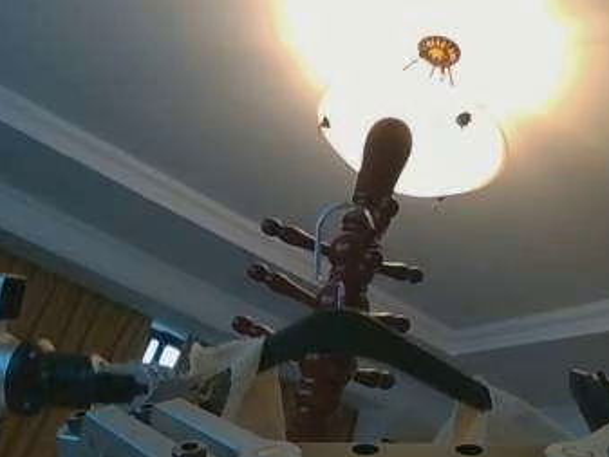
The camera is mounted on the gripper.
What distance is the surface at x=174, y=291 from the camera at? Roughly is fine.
about 15 ft
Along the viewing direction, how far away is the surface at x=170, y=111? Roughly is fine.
about 10 ft
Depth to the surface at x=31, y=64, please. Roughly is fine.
about 11 ft
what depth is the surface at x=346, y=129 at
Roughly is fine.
about 7 ft
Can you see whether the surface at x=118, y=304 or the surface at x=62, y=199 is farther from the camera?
the surface at x=118, y=304
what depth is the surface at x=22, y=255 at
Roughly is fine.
about 15 ft
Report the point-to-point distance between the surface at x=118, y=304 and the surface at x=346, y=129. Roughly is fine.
about 11 ft
